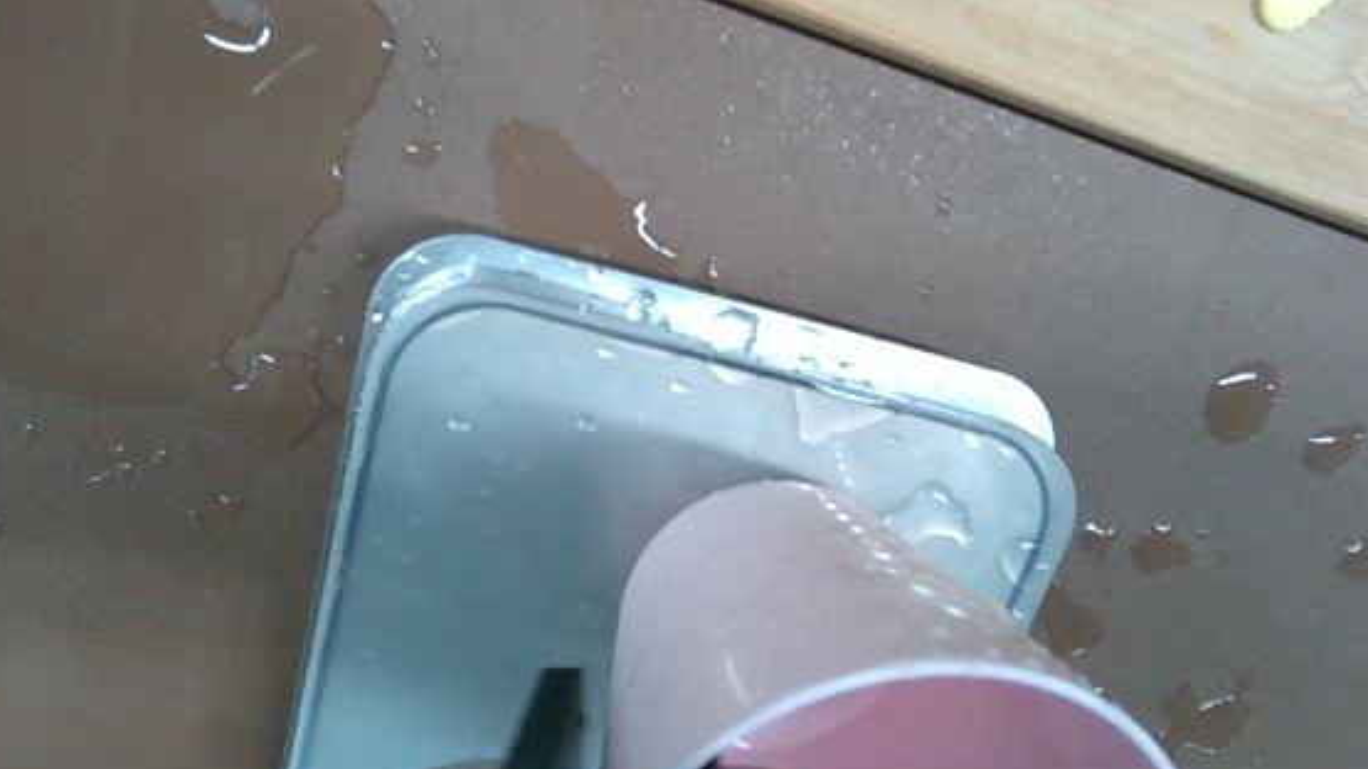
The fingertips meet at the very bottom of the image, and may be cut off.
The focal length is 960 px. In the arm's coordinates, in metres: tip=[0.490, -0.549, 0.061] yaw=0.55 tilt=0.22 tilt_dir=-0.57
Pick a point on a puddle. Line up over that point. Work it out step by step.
Puddle: pixel (144, 82)
Where the gripper would land: (625, 763)
Gap right in the image: about -0.087 m
Gap up in the image: about 0.116 m
Image right, in the arm's axes = (cos(yaw), sin(yaw)) = (cos(0.55), sin(0.55)) = (0.853, 0.523)
Image up, in the arm's axes = (-sin(yaw), cos(yaw)) = (-0.523, 0.853)
Move = gap right * image right + gap up * image up = -0.087 * (0.853, 0.523) + 0.116 * (-0.523, 0.853) = (-0.135, 0.053) m
Goal = tip + move = (0.490, -0.549) + (-0.135, 0.053) = (0.355, -0.496) m
Length of the move = sqrt((-0.135)^2 + 0.053^2) = 0.145 m
Lined up to begin with (within 0.02 m)? 0.145 >= 0.02, so no
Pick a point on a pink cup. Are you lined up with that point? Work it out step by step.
Pink cup: pixel (794, 644)
Where the gripper would land: (625, 763)
Gap right in the image: about 0.022 m
Gap up in the image: about 0.042 m
Image right, in the arm's axes = (cos(yaw), sin(yaw)) = (cos(0.55), sin(0.55)) = (0.853, 0.523)
Image up, in the arm's axes = (-sin(yaw), cos(yaw)) = (-0.523, 0.853)
Move = gap right * image right + gap up * image up = 0.022 * (0.853, 0.523) + 0.042 * (-0.523, 0.853) = (-0.003, 0.047) m
Goal = tip + move = (0.490, -0.549) + (-0.003, 0.047) = (0.487, -0.502) m
Length of the move = sqrt((-0.003)^2 + 0.047^2) = 0.047 m
Lined up (within 0.02 m)? 0.047 >= 0.02, so no
